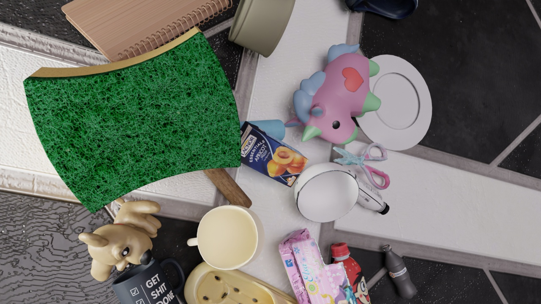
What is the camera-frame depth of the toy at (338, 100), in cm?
72.1
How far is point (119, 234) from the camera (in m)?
0.517
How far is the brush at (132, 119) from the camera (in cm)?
54.1
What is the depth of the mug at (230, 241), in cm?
61.8
